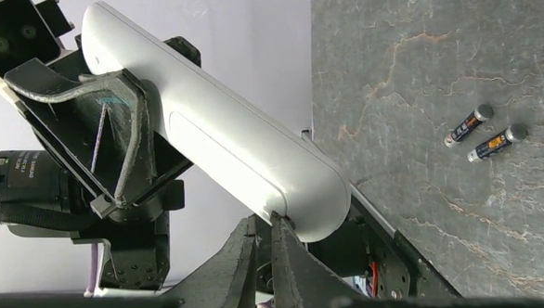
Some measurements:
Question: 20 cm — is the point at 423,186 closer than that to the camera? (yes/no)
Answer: no

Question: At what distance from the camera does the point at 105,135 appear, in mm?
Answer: Its depth is about 193 mm.

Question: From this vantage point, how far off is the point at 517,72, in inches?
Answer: Close to 9 in.

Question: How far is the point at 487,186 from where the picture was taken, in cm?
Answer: 26 cm from the camera.

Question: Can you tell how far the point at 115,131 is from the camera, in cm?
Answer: 19 cm or so.

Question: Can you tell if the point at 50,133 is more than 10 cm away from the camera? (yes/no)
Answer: yes

